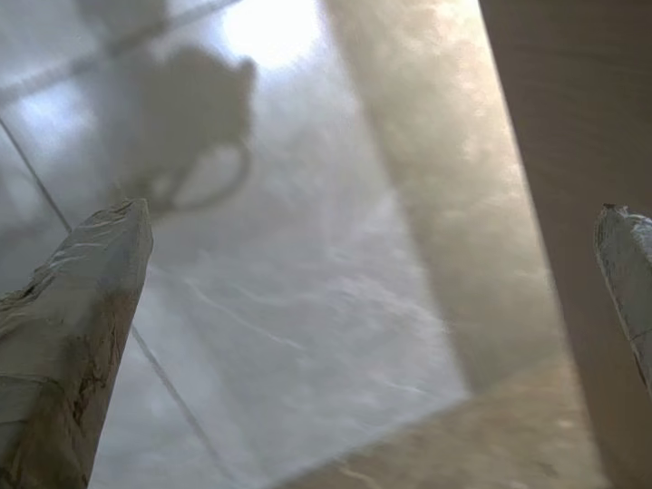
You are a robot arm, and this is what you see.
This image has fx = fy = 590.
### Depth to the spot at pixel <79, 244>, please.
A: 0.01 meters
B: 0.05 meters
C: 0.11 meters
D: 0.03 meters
C: 0.11 meters

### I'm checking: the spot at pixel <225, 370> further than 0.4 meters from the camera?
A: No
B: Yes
B: Yes

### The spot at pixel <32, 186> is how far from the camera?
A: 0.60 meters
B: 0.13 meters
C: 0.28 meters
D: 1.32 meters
A: 0.60 meters

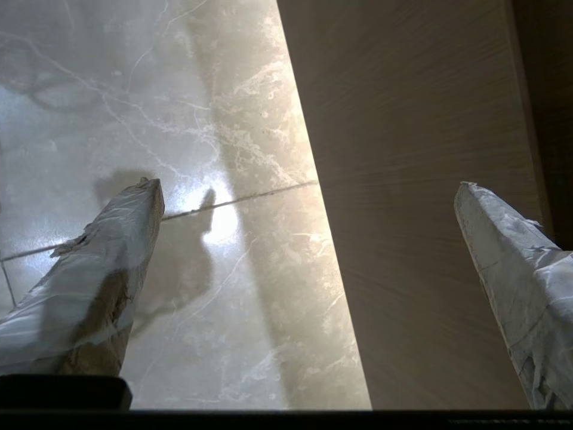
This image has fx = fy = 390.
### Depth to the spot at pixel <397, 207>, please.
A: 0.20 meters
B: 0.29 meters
B: 0.29 meters

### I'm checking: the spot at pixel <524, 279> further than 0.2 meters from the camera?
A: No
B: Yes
A: No

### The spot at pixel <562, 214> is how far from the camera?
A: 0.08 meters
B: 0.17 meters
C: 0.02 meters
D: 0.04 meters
B: 0.17 meters

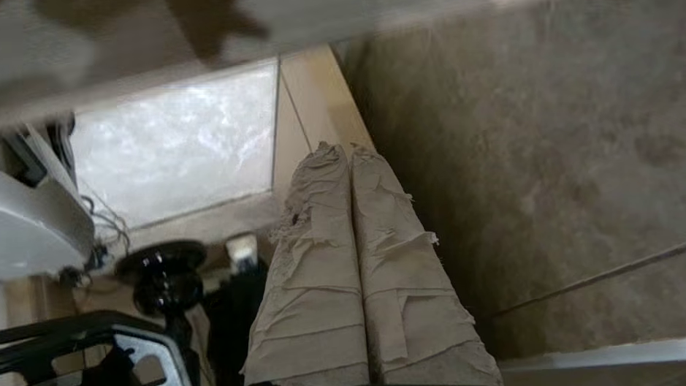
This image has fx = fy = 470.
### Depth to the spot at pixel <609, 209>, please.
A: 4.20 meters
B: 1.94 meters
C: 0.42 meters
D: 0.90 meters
C: 0.42 meters

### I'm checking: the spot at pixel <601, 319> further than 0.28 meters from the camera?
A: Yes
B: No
A: Yes

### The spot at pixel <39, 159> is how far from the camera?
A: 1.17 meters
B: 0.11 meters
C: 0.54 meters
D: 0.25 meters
C: 0.54 meters

